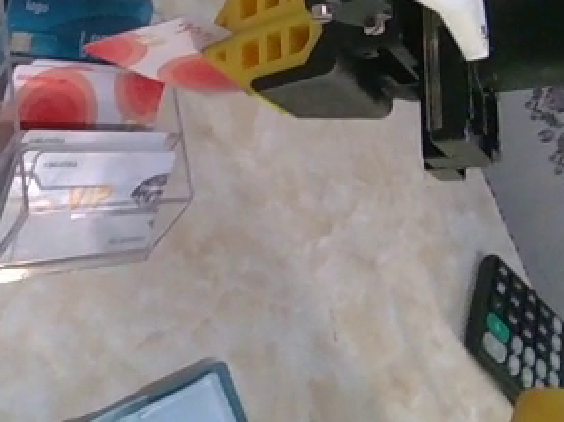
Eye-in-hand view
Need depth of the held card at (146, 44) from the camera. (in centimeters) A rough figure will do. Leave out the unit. 28
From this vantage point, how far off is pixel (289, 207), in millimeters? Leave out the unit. 529
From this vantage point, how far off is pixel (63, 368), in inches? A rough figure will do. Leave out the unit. 14
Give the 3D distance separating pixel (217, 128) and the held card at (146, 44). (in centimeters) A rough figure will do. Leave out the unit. 22
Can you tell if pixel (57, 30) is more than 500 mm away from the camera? Nope.
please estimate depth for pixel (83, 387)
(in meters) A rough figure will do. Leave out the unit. 0.35
